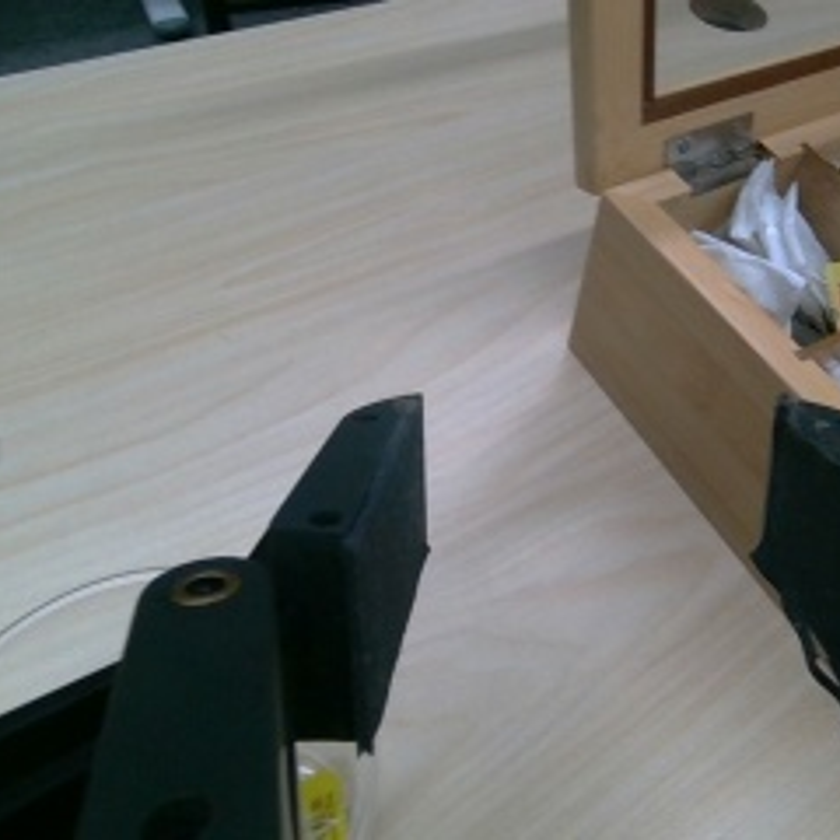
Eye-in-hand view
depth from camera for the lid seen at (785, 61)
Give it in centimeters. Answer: It's roughly 25.9 cm from the lens.
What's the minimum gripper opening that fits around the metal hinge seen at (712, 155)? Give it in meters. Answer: That'd be about 0.020 m.
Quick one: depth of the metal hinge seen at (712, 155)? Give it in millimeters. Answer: About 252 mm.
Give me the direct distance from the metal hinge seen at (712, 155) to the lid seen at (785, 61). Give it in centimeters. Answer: Straight line: 4.5 cm.
